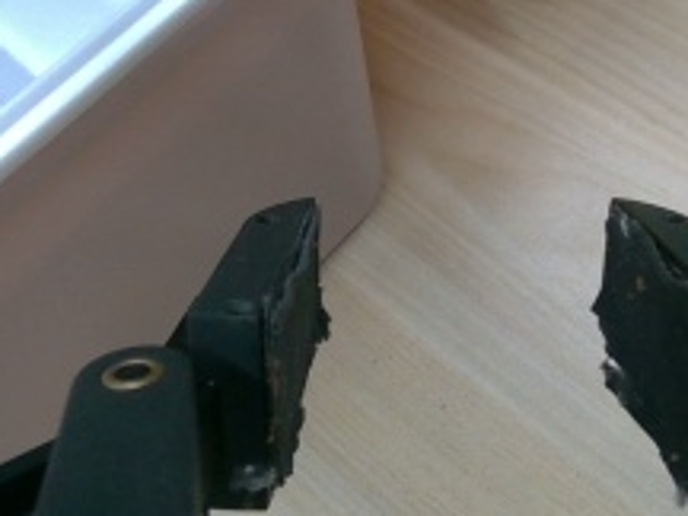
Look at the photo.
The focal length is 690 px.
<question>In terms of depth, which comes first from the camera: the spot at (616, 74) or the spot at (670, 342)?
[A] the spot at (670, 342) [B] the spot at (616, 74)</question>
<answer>[A] the spot at (670, 342)</answer>
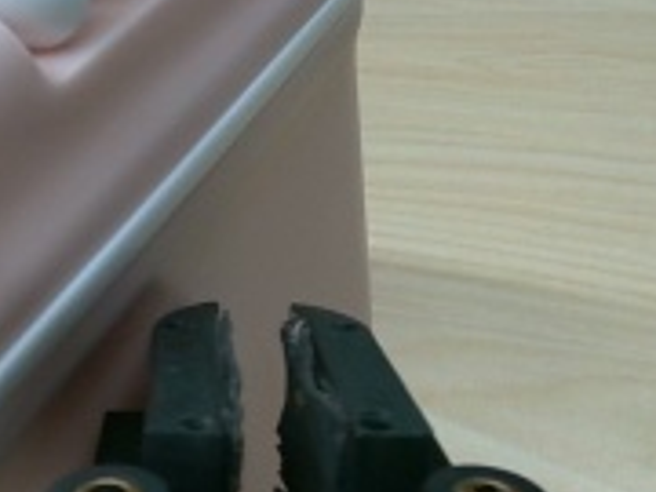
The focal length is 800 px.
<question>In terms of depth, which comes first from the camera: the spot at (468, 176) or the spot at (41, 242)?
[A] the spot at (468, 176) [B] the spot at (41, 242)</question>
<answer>[B] the spot at (41, 242)</answer>
